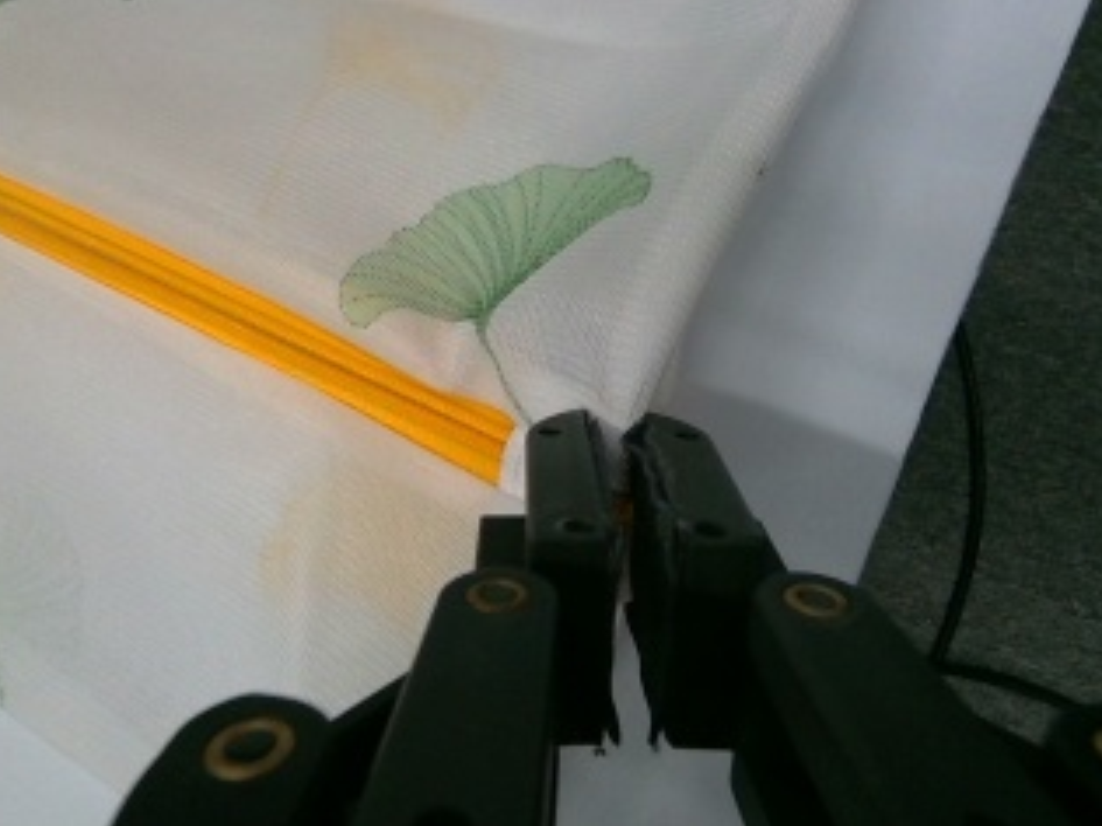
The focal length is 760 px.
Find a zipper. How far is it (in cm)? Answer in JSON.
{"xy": [176, 295], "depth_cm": 15.6}
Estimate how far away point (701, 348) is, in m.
0.107
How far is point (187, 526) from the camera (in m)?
0.143
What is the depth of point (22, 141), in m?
0.174
